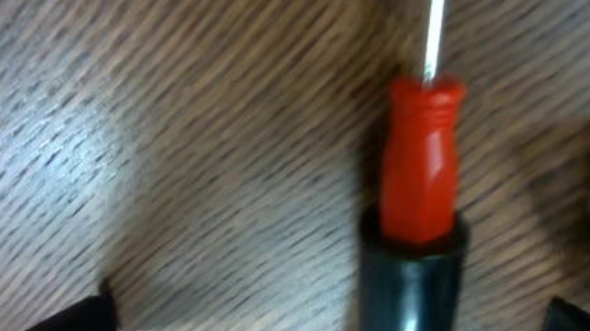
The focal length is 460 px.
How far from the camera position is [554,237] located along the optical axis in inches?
3.30

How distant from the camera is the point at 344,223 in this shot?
0.283 ft

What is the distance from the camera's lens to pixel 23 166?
0.087m

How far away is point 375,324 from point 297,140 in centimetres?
3.5

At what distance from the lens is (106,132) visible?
0.082 meters

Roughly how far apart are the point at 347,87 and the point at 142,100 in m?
0.034

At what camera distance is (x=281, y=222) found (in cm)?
8.7

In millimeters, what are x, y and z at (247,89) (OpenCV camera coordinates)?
(-8, -13, 76)

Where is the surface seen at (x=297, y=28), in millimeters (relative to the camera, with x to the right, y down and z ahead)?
(0, -21, 70)

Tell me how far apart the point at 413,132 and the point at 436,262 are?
0.021 m

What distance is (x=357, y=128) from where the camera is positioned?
3.03 inches

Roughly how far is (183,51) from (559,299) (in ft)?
0.284

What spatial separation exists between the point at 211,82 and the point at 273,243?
0.110 feet

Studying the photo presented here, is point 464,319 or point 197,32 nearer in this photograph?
point 197,32

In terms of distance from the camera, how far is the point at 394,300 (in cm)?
7.5

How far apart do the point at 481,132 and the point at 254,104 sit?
0.039m

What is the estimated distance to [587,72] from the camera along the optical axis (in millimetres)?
69

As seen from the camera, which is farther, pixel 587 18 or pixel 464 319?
pixel 464 319

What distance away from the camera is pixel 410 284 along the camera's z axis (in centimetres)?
7.2

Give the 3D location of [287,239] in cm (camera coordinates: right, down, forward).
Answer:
(-0.1, 1.4, 8.9)
